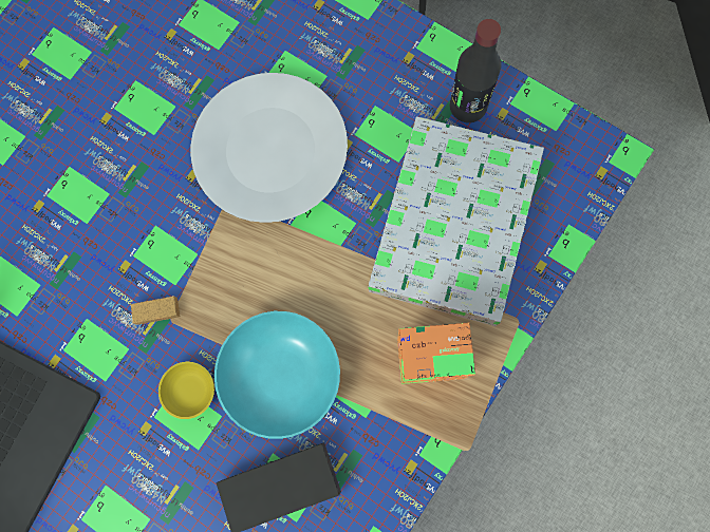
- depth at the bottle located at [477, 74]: 97.1 cm.
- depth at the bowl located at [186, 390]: 105.6 cm.
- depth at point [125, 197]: 112.3 cm.
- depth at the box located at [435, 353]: 88.9 cm.
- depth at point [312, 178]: 110.6 cm.
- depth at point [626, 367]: 167.4 cm.
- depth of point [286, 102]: 113.4 cm.
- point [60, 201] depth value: 112.7 cm.
